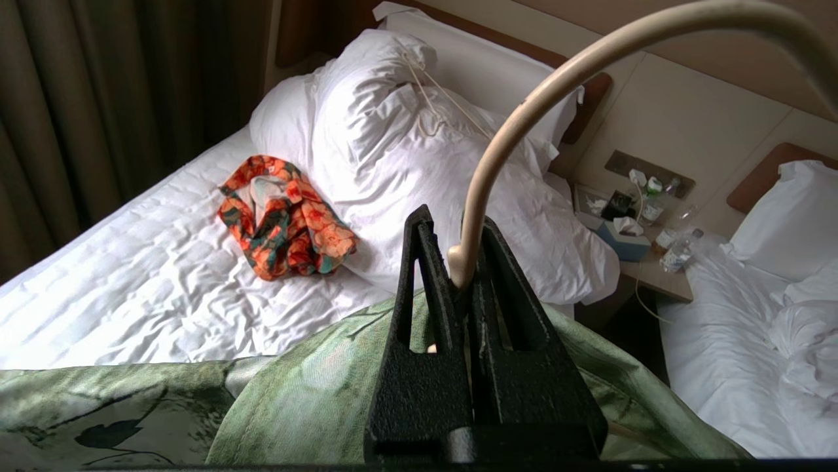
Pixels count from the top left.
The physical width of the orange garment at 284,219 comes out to 23.5 centimeters.
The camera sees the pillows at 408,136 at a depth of 104.4 centimeters.
